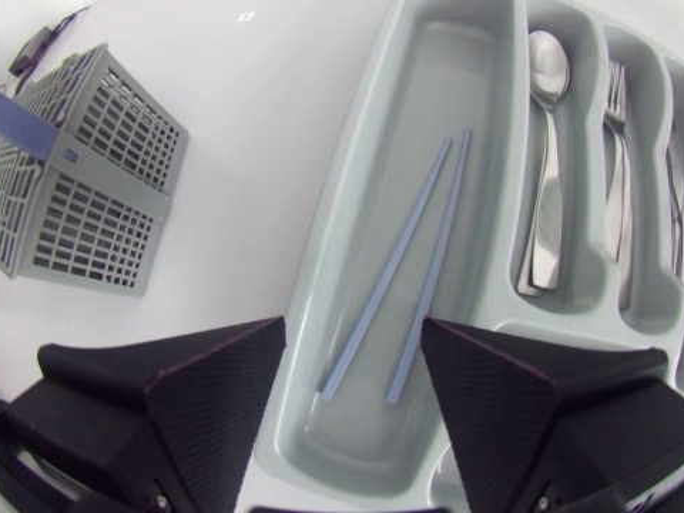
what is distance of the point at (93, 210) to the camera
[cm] 15.2 cm.
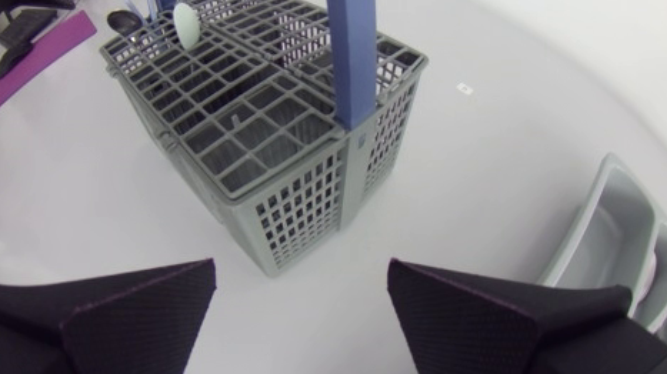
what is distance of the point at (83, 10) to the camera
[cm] 54.5 cm.
